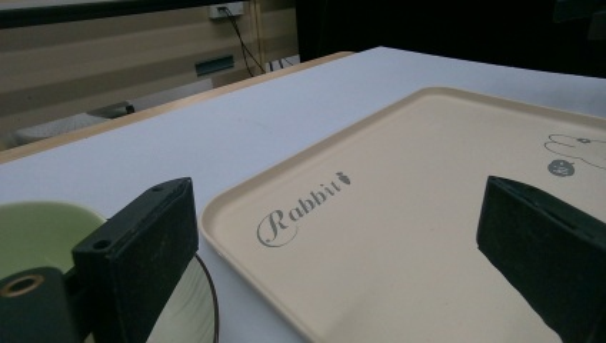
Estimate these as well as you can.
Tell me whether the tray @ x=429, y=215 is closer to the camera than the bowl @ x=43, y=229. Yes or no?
no
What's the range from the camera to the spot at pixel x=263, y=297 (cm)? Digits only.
17.1
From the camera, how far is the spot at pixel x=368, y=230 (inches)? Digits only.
8.5
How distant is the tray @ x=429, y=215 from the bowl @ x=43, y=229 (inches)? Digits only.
9.0
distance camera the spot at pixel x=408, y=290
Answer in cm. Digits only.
17.6
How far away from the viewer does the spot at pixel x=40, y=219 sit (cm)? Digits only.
13.8
